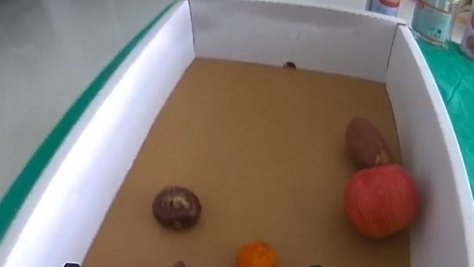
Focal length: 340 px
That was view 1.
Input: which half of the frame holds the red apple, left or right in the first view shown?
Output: right
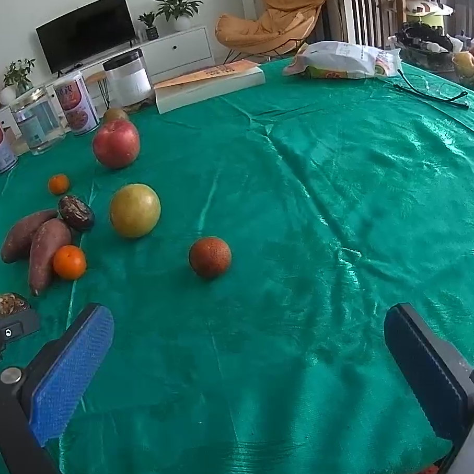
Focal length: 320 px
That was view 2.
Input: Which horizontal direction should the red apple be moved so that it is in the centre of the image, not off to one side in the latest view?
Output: right
